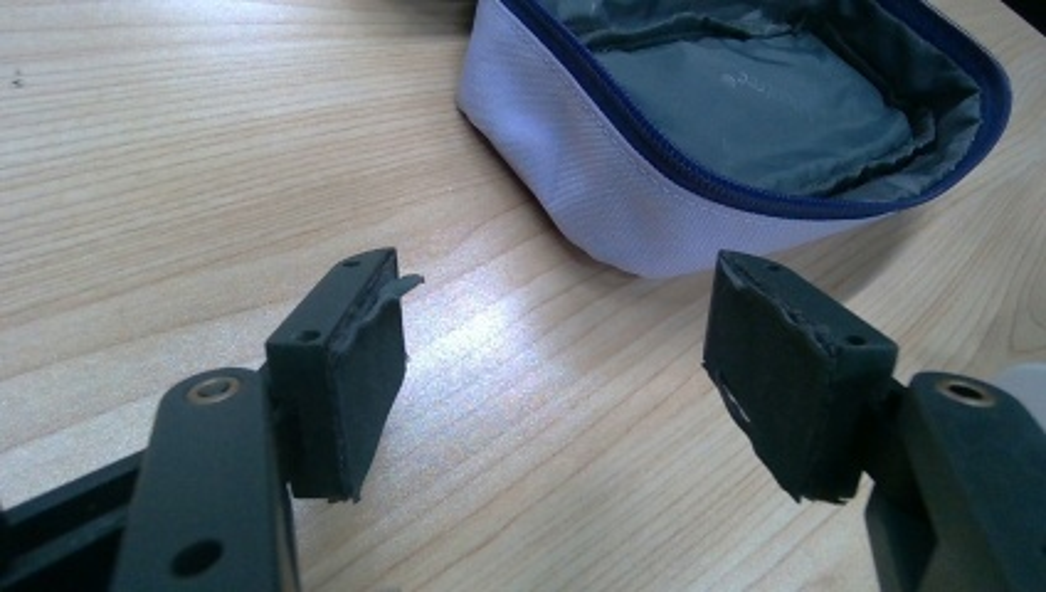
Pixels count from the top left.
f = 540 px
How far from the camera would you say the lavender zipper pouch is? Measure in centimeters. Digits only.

12

